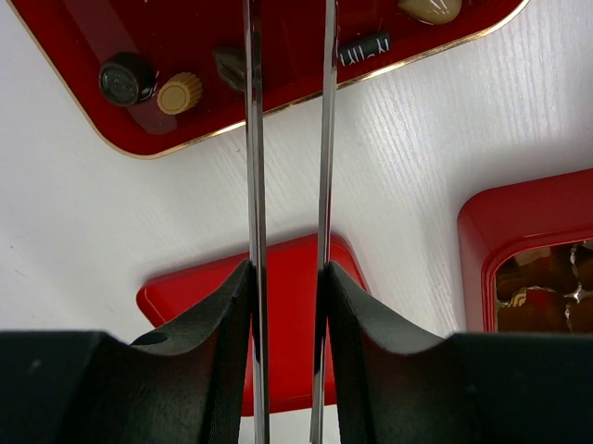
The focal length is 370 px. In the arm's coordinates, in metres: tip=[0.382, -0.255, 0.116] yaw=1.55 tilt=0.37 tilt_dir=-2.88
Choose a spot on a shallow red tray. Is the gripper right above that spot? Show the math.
Shallow red tray: at (83, 55)
Spot straight below the gripper: (307, 177)
Gap right in the picture ≈ -0.126 m
Gap up in the picture ≈ 0.070 m
Picture right, in the arm's axes = (cos(yaw), sin(yaw)) = (cos(1.55), sin(1.55)) = (0.021, 1.000)
Picture up, in the arm's axes = (-sin(yaw), cos(yaw)) = (-1.000, 0.021)
Move = gap right · picture right + gap up · picture up = -0.126 · (0.021, 1.000) + 0.070 · (-1.000, 0.021) = (-0.073, -0.125) m
Target = tip + move = (0.382, -0.255) + (-0.073, -0.125) = (0.309, -0.380) m
Length of the move = √((-0.073)² + (-0.125)²) = 0.145 m
Lined up (within 0.02 m)? 0.145 ≥ 0.02, so no
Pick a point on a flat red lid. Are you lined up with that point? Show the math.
Flat red lid: at (185, 296)
Spot straight below the gripper: (307, 177)
Gap right in the picture ≈ -0.100 m
Gap up in the picture ≈ -0.114 m
Picture right, in the arm's axes = (cos(yaw), sin(yaw)) = (cos(1.55), sin(1.55)) = (0.021, 1.000)
Picture up, in the arm's axes = (-sin(yaw), cos(yaw)) = (-1.000, 0.021)
Move = gap right · picture right + gap up · picture up = -0.100 · (0.021, 1.000) + (-0.114) · (-1.000, 0.021) = (0.112, -0.102) m
Target = tip + move = (0.382, -0.255) + (0.112, -0.102) = (0.494, -0.357) m
Length of the move = √(0.112² + (-0.102)²) = 0.151 m
Lined up (within 0.02 m)? 0.151 ≥ 0.02, so no
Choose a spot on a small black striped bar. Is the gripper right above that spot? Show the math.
Small black striped bar: at (362, 46)
Spot straight below the gripper: (307, 177)
Gap right in the picture ≈ 0.027 m
Gap up in the picture ≈ 0.078 m
Picture right, in the arm's axes = (cos(yaw), sin(yaw)) = (cos(1.55), sin(1.55)) = (0.021, 1.000)
Picture up, in the arm's axes = (-sin(yaw), cos(yaw)) = (-1.000, 0.021)
Move = gap right · picture right + gap up · picture up = 0.027 · (0.021, 1.000) + 0.078 · (-1.000, 0.021) = (-0.077, 0.029) m
Target = tip + move = (0.382, -0.255) + (-0.077, 0.029) = (0.305, -0.226) m
Length of the move = √((-0.077)² + 0.029²) = 0.082 m
Lined up (within 0.02 m)? 0.082 ≥ 0.02, so no
